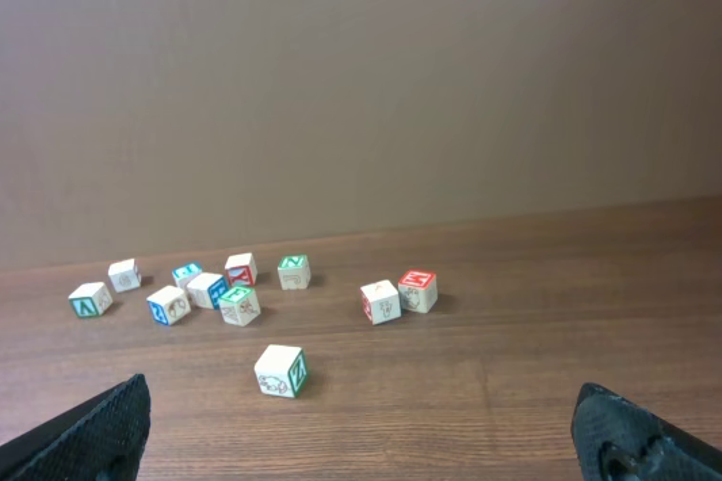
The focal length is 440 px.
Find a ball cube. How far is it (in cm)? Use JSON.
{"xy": [168, 300], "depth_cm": 47.6}
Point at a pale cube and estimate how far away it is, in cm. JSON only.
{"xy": [237, 302], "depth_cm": 45.1}
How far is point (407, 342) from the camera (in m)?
0.40
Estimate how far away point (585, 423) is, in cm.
9.0
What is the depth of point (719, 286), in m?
0.41
